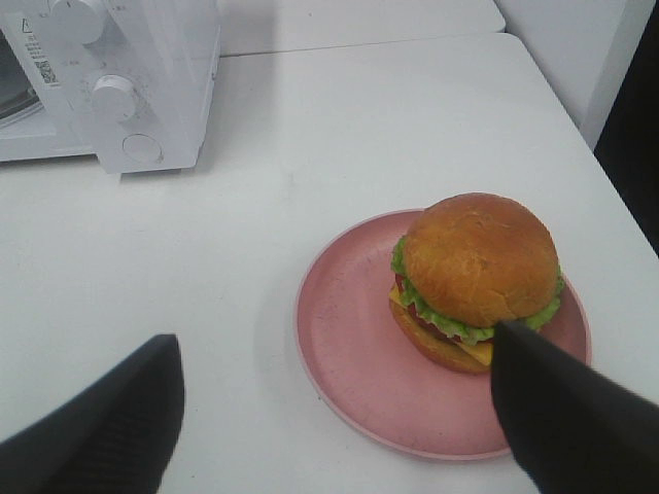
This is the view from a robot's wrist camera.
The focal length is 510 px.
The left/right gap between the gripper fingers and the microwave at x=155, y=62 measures 144 mm to the left.
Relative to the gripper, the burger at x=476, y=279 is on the right.
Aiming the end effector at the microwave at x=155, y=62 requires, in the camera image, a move up.
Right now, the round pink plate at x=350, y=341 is 280 mm from the gripper tips.
